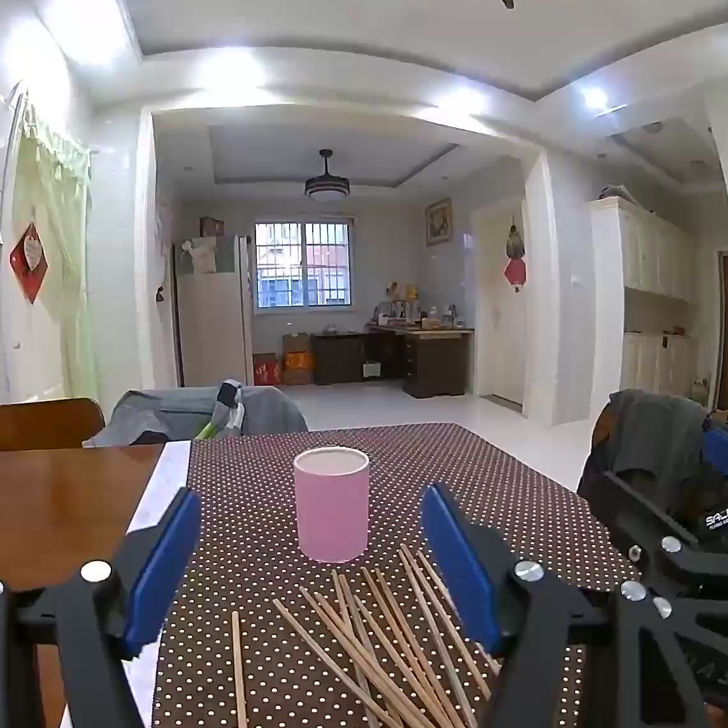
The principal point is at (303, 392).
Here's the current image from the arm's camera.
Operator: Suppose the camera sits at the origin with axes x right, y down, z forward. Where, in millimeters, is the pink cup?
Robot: (22, 81, 369)
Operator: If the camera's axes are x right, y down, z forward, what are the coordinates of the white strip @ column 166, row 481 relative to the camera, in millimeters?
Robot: (-229, 144, 587)
